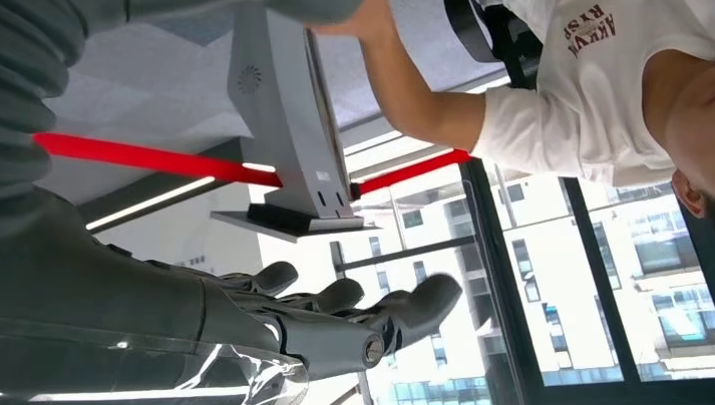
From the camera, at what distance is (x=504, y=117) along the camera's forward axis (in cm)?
64.6

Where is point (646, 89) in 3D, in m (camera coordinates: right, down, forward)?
(0.390, -0.153, 0.589)

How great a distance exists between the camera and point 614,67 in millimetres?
620

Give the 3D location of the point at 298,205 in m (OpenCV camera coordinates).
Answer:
(-0.164, 0.006, 1.188)

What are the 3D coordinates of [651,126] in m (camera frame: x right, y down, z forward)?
(0.394, -0.102, 0.587)

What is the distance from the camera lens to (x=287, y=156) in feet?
4.004

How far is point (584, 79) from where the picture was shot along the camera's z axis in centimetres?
64.5

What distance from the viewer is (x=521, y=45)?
104.2 cm

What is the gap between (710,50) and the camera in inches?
21.30

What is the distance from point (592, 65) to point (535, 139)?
131 millimetres

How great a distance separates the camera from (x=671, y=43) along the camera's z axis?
567mm

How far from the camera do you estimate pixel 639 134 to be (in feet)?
1.996

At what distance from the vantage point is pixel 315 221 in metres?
1.137
